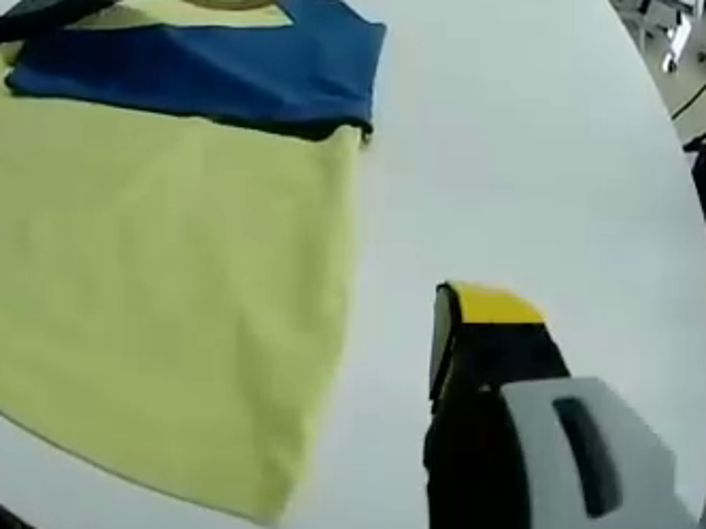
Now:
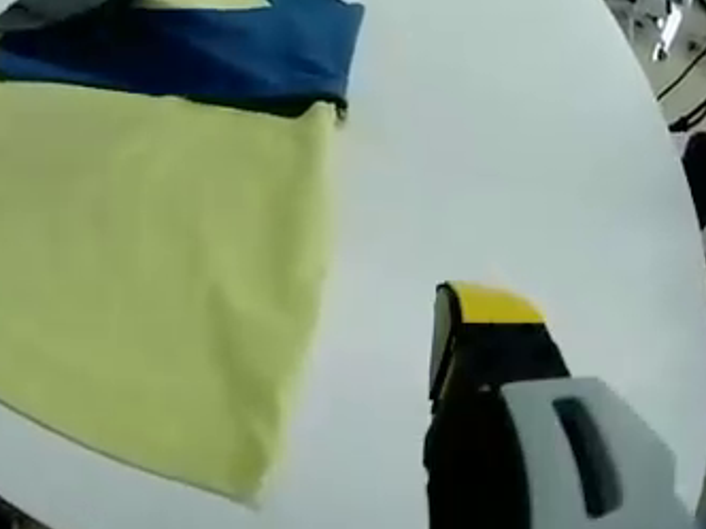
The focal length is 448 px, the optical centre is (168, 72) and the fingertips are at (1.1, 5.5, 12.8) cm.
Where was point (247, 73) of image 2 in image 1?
[270, 94]
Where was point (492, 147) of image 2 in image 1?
[512, 168]
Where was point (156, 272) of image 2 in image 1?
[178, 297]
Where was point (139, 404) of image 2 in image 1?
[158, 429]
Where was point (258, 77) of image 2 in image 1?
[281, 98]
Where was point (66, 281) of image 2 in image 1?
[84, 302]
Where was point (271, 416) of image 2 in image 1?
[296, 443]
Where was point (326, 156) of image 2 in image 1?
[351, 180]
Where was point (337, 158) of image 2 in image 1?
[361, 181]
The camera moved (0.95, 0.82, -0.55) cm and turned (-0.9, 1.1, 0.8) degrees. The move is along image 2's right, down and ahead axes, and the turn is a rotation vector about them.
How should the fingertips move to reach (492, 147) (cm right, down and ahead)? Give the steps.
Same point in image 1: (512, 168)
Lens distortion: too large to triangulate
Estimated depth ≈ 24.1 cm
Right of the camera ≈ 21.8 cm
Down from the camera ≈ 5.1 cm
Offset = (right, down, depth) − fingertips = (21.8, 5.1, 24.1) − (1.1, 5.5, 12.8) = (20.7, -0.4, 11.3) cm
Between the fingers? no
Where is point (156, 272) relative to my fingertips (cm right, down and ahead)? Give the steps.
Same point in image 1: (178, 297)
Lens distortion: too large to triangulate
Estimated depth ≈ 21.8 cm
Right of the camera ≈ -0.6 cm
Down from the camera ≈ 10.5 cm
Offset = (right, down, depth) − fingertips = (-0.6, 10.5, 21.8) − (1.1, 5.5, 12.8) = (-1.7, 5.0, 9.0) cm
Between the fingers? no
